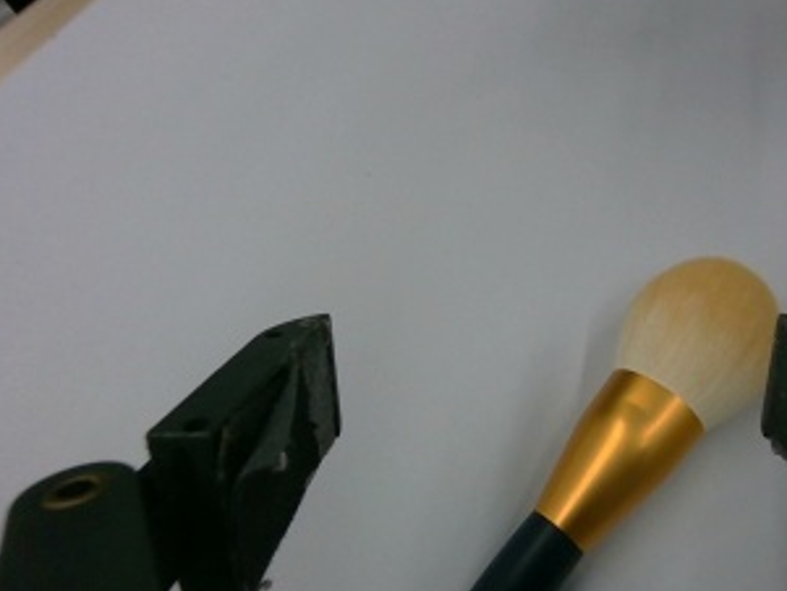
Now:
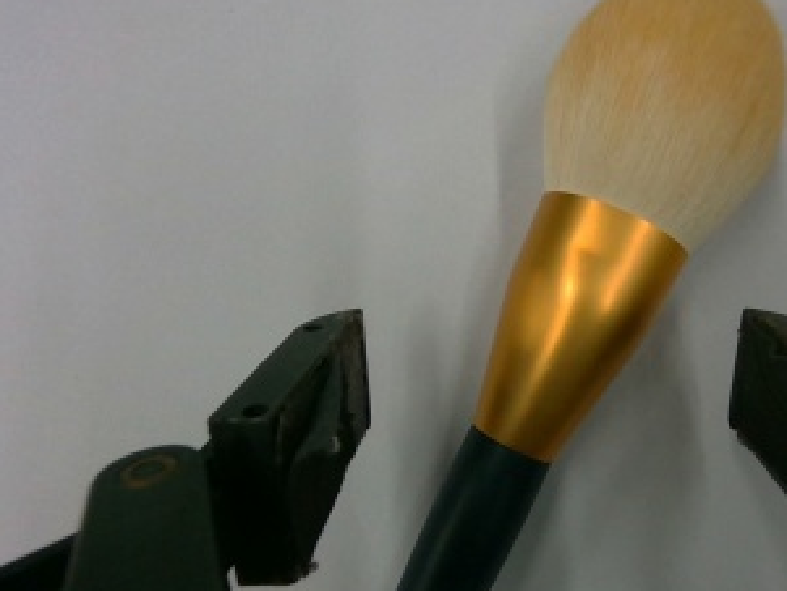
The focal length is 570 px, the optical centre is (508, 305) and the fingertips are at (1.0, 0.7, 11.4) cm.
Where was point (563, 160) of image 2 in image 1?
[629, 351]
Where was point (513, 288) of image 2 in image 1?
[581, 425]
